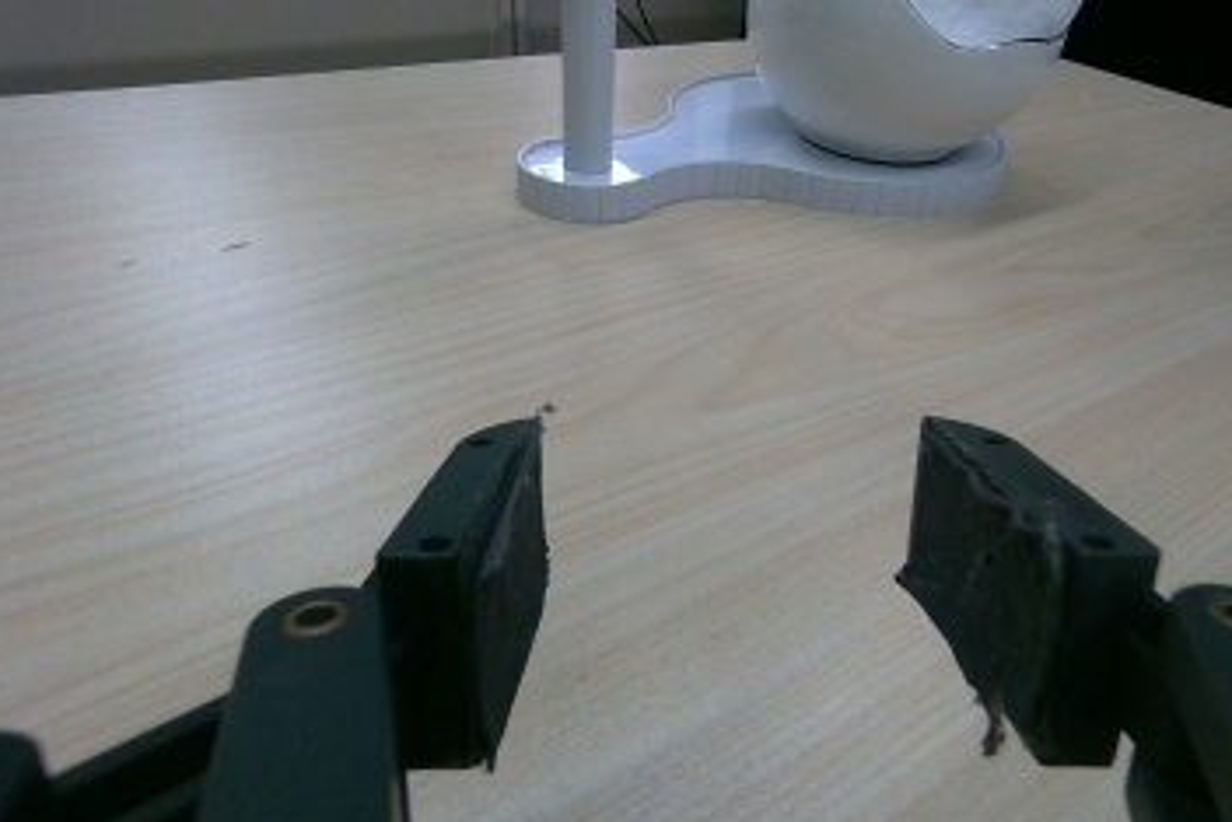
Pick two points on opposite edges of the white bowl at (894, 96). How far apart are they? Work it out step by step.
Real size ≈ 11.3 cm
Edges: (764, 82), (1041, 82)
Size in pixels = 1041 - 764 = 277 px
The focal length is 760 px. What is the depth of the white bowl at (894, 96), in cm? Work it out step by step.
Depth = focal length × real size / size in pixels = 760 × 11.3 / 277 = 31.0 cm
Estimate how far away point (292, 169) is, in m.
0.317
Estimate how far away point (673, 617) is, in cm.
15.7
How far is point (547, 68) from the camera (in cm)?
46.6
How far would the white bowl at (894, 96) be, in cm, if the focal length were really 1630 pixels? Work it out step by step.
Depth = focal length × real size / size in pixels = 1630 × 11.3 / 277 = 66.5 cm
